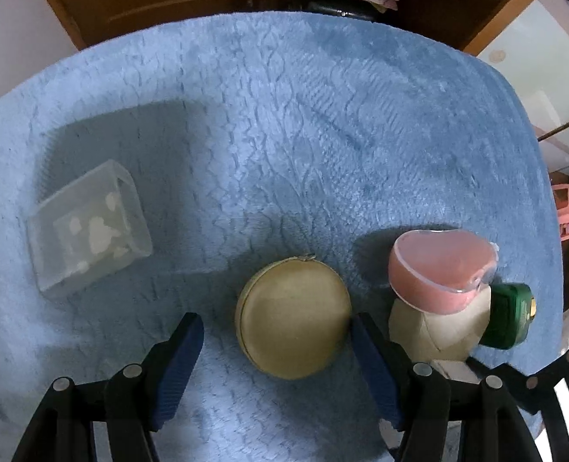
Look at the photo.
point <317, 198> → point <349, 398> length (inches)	4.0
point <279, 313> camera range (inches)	3.9
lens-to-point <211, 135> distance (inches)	4.9
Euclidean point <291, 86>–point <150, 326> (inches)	5.7
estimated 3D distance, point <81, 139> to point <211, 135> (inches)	3.2
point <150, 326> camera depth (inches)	4.2
